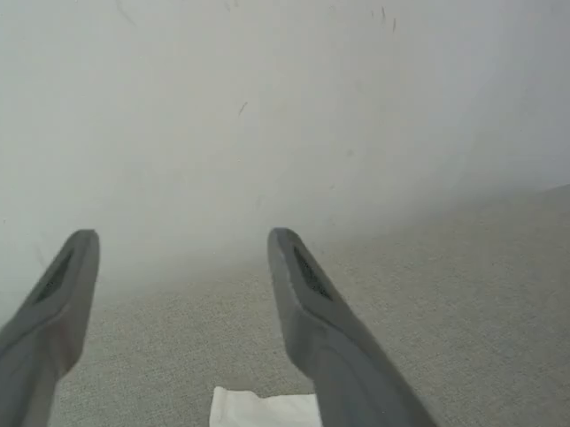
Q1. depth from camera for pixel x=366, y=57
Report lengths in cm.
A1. 49.5

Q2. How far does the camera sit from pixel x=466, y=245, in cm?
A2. 48.3

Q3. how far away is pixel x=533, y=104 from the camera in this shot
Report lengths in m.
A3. 0.676

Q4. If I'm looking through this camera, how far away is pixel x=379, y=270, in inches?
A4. 17.2

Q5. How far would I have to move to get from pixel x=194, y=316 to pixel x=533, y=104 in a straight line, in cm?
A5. 57.6

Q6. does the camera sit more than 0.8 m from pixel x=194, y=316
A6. no

